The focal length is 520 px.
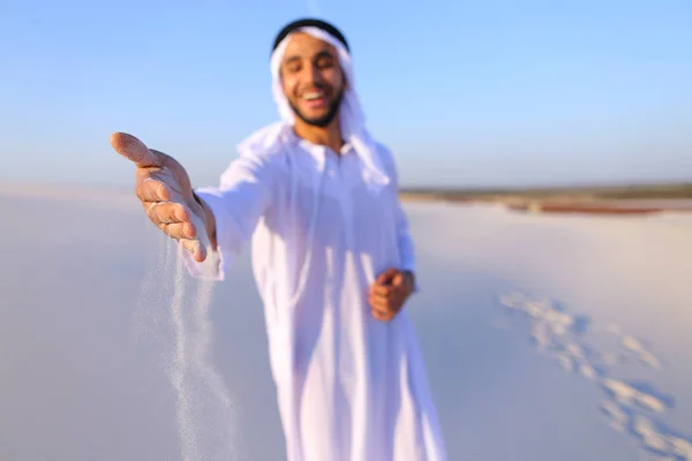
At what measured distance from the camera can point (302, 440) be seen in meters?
1.25

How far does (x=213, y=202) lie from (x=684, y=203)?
17308 millimetres

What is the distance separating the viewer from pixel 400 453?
1.31 m

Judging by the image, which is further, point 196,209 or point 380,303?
point 380,303

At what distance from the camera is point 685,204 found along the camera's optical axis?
14.3 metres

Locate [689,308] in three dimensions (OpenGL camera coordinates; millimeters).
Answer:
(2643, -600, -3980)

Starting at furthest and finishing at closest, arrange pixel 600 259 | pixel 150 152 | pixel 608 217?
pixel 608 217 > pixel 600 259 > pixel 150 152

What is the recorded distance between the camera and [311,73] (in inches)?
52.0

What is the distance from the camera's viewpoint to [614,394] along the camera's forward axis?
2.61 metres

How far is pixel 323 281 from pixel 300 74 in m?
0.54

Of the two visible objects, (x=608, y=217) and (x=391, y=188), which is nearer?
(x=391, y=188)

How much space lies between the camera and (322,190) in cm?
126

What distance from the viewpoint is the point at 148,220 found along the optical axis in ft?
2.60

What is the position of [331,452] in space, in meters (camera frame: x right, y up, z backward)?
(-0.03, -0.53, -1.23)

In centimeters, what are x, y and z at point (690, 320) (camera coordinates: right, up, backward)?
(248, -65, -372)

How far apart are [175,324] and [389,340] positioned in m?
0.65

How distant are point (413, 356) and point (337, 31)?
896 mm

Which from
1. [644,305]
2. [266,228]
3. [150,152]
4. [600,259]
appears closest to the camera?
[150,152]

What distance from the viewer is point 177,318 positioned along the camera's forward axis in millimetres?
863

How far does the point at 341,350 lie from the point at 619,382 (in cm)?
215

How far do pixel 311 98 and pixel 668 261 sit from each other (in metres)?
5.83

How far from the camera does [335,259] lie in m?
1.27

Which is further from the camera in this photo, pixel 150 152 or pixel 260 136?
pixel 260 136
